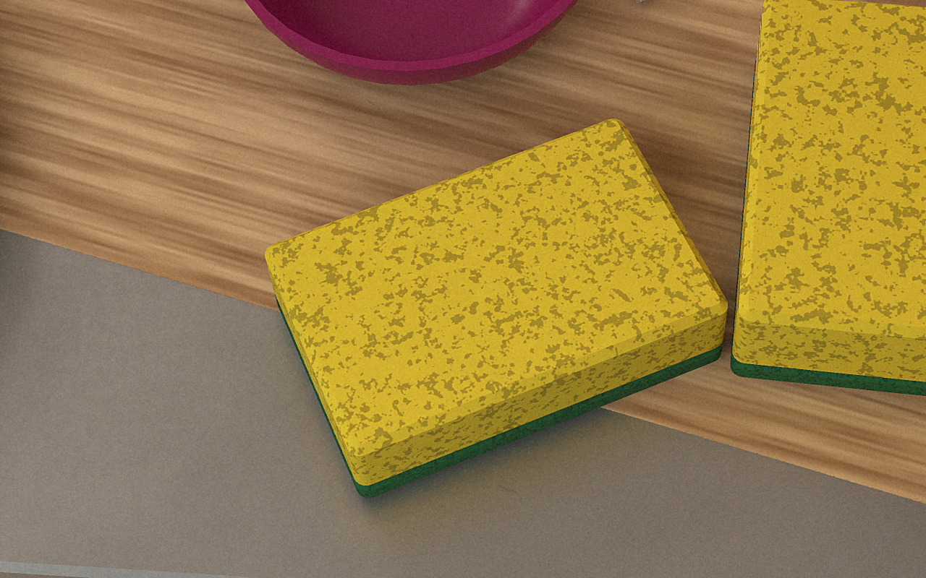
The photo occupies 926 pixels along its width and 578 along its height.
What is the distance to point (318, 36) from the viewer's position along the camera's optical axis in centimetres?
50.7

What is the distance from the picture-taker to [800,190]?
0.448 m

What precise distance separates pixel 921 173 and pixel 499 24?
12.7 centimetres

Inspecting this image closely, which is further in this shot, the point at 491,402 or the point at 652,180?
the point at 652,180

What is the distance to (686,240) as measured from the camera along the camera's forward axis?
0.448 m

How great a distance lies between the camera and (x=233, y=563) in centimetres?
43.8

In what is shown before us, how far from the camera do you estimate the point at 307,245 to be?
0.452 meters

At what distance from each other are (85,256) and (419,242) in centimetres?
9.4

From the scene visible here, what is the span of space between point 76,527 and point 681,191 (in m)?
0.175

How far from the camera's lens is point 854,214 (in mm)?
444

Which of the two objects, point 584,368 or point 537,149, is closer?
point 584,368

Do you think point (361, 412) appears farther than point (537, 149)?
No

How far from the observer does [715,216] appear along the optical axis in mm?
481

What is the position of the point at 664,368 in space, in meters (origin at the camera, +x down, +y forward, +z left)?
(0.019, 0.452, -0.049)

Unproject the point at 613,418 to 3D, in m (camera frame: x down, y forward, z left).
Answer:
(0.032, 0.453, -0.037)

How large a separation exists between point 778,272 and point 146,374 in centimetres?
15.7

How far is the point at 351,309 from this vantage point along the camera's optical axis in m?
0.442

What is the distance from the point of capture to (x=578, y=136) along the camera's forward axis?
0.465m

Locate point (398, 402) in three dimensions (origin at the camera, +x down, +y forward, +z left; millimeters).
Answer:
(26, 429, 15)

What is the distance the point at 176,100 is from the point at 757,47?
157 mm

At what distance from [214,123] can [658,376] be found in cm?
14.2
